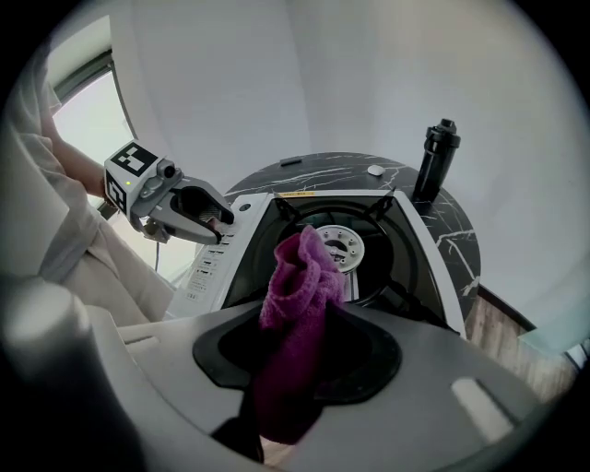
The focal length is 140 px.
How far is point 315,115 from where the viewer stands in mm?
826

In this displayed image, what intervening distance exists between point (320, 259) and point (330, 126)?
3.520 ft

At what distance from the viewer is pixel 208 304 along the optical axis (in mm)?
126

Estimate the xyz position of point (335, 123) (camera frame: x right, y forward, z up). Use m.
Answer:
(0.265, 0.776, 0.748)

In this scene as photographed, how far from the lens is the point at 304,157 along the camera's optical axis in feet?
2.118

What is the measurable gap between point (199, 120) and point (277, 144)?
497 mm

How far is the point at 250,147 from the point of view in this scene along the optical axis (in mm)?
725

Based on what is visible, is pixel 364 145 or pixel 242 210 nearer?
pixel 242 210

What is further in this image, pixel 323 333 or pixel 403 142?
pixel 403 142

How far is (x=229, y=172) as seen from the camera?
707mm

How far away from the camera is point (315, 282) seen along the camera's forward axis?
0.266 feet

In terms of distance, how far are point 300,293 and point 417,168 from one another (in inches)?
36.74

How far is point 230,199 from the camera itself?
1.521 feet

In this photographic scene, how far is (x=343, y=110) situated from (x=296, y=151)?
1.435 ft

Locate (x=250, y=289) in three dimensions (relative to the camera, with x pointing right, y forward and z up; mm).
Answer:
(-47, 135, -58)

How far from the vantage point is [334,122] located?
776 millimetres

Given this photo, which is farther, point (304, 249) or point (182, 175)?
point (182, 175)

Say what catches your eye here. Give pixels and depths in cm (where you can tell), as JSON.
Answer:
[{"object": "dark bottle", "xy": [435, 161]}, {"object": "cloth", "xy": [297, 296], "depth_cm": 7.4}]
